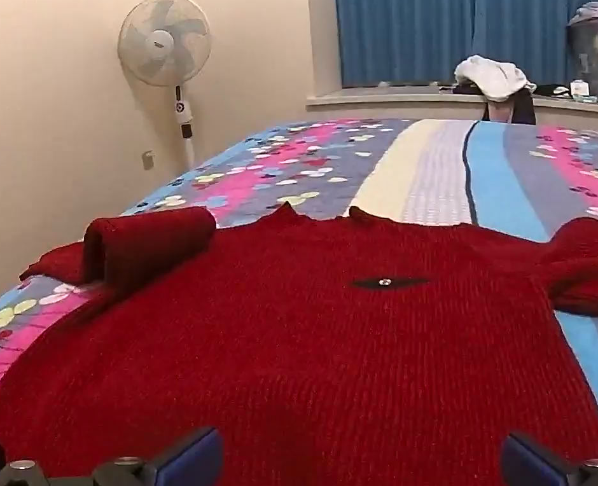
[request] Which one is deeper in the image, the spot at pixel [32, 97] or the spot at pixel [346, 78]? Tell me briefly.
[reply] The spot at pixel [346, 78] is further away.
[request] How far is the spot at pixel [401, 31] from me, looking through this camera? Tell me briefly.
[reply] The camera is 2.65 metres from the spot at pixel [401, 31].
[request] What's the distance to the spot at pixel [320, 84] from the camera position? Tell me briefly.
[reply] Depth: 2.36 metres.
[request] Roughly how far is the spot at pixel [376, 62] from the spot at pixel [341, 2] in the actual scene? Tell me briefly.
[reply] They're about 0.46 metres apart.
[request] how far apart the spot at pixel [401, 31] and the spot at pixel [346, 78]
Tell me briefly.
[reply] Best guess: 0.45 metres.
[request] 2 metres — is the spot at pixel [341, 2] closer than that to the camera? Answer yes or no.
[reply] no
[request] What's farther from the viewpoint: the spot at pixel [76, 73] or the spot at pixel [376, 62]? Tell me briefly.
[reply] The spot at pixel [376, 62] is farther.
